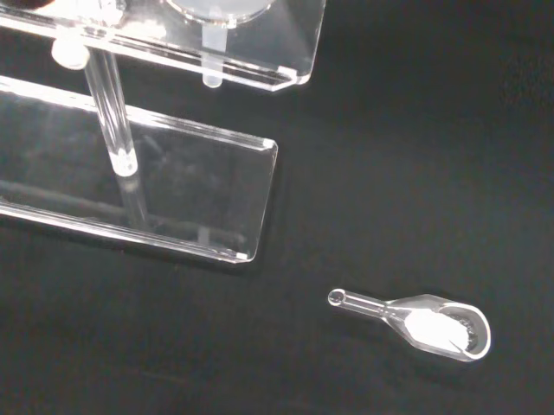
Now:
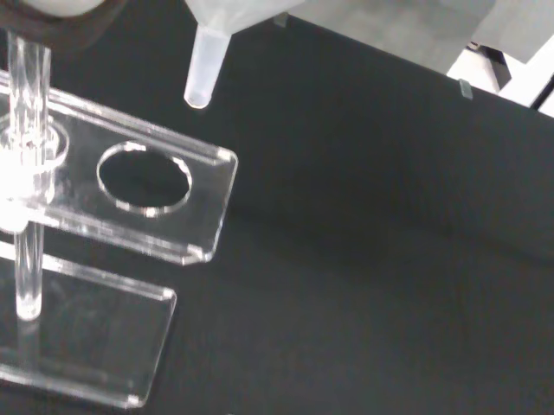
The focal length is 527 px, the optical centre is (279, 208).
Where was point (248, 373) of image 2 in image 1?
[362, 225]
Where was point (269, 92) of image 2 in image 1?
out of view
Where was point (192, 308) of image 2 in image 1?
[296, 158]
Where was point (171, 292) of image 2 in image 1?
[272, 142]
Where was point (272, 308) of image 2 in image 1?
[386, 153]
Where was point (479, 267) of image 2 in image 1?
out of view
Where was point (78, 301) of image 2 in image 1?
[176, 156]
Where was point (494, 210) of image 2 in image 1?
out of view
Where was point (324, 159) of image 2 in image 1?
out of view
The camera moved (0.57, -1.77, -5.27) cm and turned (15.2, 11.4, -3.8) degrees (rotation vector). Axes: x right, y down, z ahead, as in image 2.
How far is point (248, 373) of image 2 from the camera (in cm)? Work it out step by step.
Match in image 1: (362, 225)
Lens distortion: small
With the camera's turn undone = (362, 225) rotated by (-15.2, -11.4, 3.8) degrees = (251, 371)
Disparity in x = 251 - 248 = 3 px, too small to triangulate
Depth: about 41.9 cm
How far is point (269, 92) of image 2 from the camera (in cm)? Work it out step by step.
Match in image 1: out of view, so can't triangulate
Depth: about 65.4 cm
